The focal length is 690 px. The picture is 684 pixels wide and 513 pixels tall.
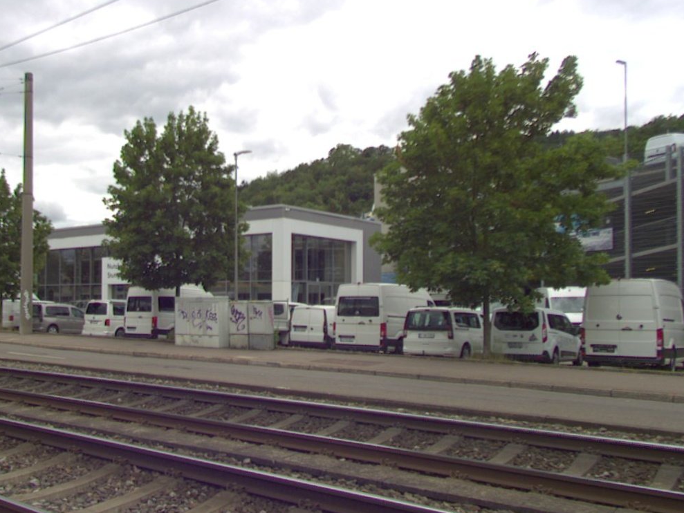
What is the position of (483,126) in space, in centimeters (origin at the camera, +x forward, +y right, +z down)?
(1731, 325, -299)

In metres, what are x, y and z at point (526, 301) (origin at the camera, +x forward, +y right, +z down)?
(17.31, 4.25, 1.05)

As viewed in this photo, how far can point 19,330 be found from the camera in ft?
95.3

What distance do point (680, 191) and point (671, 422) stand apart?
2802cm

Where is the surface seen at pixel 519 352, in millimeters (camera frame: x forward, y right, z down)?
(20839, 4949, 2696)

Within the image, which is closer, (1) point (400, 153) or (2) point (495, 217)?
(2) point (495, 217)

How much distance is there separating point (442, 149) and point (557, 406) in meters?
8.90

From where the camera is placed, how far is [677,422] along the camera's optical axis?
29.5 feet

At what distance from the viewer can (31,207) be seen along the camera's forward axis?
27.9m

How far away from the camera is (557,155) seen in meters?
18.5

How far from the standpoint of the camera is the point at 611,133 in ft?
60.2

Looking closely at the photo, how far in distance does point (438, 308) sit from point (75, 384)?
13.4 m

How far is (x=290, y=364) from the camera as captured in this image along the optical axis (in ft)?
56.7

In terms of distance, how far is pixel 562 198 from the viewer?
19.9 meters

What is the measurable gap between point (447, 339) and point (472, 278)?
14.7 feet

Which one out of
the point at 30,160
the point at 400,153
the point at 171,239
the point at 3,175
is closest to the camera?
the point at 400,153

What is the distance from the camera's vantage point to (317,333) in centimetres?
2477

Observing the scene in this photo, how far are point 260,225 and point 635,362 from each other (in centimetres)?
2338

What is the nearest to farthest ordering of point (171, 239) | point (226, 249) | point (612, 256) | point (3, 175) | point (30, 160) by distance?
point (612, 256) < point (171, 239) < point (226, 249) < point (30, 160) < point (3, 175)

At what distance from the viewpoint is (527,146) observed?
62.4 feet

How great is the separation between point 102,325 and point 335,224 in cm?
1720

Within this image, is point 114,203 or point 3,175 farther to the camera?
point 3,175
